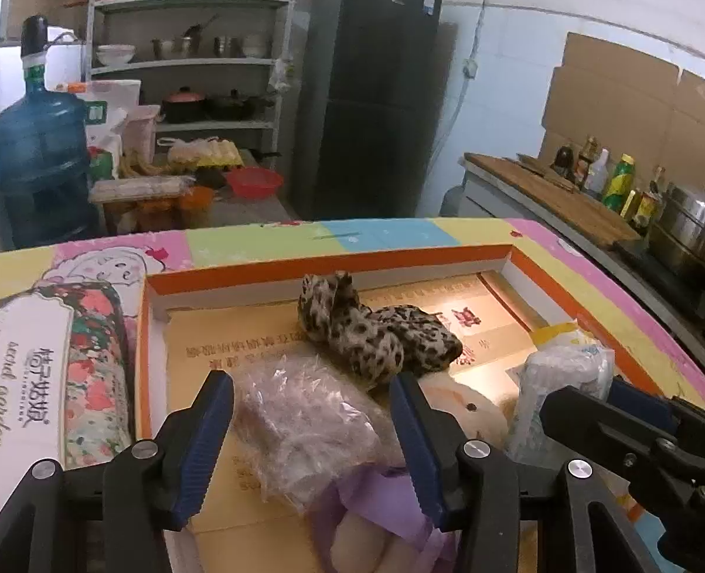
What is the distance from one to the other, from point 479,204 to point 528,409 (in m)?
1.10

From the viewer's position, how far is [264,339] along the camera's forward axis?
7.92 inches

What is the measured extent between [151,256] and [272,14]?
2.04 m

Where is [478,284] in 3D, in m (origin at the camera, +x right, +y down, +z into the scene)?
(0.106, -0.002, 0.292)

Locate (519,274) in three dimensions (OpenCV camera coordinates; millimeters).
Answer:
(149, -10, 297)

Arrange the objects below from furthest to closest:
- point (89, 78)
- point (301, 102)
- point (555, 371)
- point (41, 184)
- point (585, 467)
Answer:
1. point (301, 102)
2. point (89, 78)
3. point (41, 184)
4. point (555, 371)
5. point (585, 467)

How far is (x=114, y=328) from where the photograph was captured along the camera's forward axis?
130 millimetres

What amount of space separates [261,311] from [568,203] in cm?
100.1

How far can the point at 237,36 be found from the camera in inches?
62.33

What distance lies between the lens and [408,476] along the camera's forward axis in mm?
114

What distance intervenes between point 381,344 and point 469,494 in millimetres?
90

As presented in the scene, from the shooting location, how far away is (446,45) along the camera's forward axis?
1.71 metres

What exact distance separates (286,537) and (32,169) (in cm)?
88.4

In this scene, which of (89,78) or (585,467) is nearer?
(585,467)

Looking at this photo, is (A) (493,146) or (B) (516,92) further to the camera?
(A) (493,146)

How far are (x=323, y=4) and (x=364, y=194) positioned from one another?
1.10 m

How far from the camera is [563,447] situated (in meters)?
0.11

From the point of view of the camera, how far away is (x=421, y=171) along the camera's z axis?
82.29 inches

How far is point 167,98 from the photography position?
1471 mm

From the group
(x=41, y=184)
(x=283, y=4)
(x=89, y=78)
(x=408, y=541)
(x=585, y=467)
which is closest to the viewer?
(x=585, y=467)

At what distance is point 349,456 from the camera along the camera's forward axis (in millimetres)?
112

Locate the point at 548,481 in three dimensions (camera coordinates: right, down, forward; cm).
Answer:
(4.8, 4.5, 6.7)

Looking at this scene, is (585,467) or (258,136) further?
(258,136)
